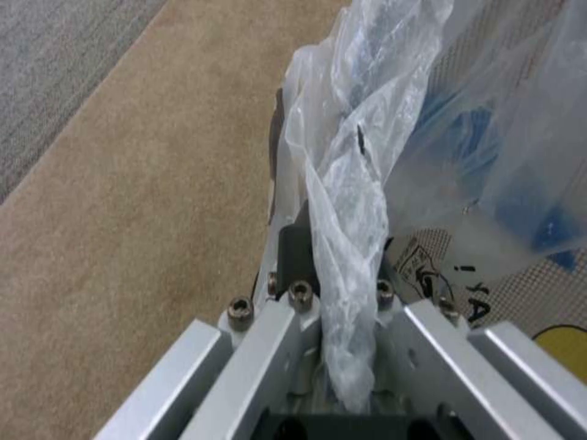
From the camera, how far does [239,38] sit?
1.927 feet

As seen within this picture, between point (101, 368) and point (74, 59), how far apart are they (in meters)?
0.461

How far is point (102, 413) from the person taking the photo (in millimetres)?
316

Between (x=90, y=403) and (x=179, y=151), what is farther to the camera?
(x=179, y=151)

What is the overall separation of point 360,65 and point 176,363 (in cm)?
9.9

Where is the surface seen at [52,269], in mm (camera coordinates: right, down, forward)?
(-314, 46, 379)

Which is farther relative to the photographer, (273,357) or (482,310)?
(482,310)

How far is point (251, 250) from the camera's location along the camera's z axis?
15.78 inches

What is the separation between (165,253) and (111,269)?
0.068m

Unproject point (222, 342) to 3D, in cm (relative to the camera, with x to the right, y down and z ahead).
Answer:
(-2.0, 2.5, 8.1)

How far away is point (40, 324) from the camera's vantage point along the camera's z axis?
35.0 centimetres

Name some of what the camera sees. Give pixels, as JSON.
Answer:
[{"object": "clear liner bag", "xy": [348, 245]}]

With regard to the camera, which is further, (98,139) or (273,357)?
(98,139)

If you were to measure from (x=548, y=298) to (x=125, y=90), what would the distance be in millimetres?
604

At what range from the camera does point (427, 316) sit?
8.3 cm

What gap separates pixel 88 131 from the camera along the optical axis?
1.565 feet

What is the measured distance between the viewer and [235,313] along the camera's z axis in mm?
95

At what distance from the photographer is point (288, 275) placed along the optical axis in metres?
0.110
